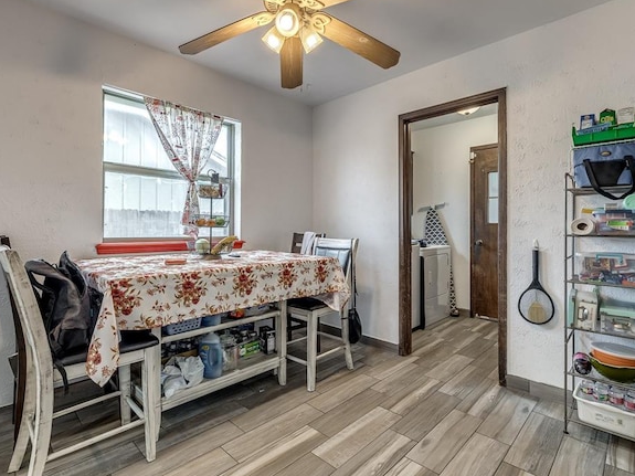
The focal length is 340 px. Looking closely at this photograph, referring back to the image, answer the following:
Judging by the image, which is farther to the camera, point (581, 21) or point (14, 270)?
point (581, 21)

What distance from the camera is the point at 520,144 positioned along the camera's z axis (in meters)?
2.38

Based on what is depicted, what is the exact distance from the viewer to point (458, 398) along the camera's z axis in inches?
90.4

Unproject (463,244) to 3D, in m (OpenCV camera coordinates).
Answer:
(1.87, 0.09, 4.33)

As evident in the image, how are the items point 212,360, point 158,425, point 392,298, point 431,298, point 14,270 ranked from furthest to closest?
point 431,298 > point 392,298 > point 212,360 > point 158,425 > point 14,270

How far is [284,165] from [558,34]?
8.01 feet

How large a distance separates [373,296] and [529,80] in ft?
7.06

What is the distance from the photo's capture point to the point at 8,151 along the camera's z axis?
6.82 ft

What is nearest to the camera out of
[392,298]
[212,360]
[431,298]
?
[212,360]

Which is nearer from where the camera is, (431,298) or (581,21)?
(581,21)

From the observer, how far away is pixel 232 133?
10.8ft

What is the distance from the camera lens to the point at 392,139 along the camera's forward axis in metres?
3.14

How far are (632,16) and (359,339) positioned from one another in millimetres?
2923

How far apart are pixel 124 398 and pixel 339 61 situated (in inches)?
111

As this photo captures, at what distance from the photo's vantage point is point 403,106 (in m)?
3.06

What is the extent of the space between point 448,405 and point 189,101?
9.92 feet

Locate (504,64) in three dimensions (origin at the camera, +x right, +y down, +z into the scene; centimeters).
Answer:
(136, -126, 246)

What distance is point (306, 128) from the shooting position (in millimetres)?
3816

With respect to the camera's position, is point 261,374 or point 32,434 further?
point 261,374

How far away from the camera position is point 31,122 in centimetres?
216

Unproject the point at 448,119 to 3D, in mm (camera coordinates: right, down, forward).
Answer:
(1631, -1465, 4190)

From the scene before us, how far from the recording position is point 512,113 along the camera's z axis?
95.1 inches

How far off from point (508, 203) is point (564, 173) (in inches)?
14.9
